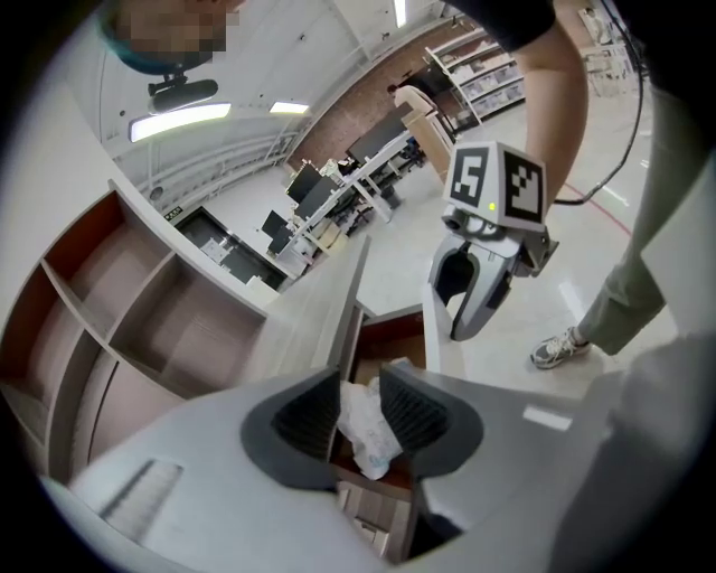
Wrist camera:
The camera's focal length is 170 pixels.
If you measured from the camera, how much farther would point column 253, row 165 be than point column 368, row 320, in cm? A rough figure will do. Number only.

275

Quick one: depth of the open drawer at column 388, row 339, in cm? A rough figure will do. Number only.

26

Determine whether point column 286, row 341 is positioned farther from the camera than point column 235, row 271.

No.

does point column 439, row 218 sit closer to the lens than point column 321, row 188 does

Yes.

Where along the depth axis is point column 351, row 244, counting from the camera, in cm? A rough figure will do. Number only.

25

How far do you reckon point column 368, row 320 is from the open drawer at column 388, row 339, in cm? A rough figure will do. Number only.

5

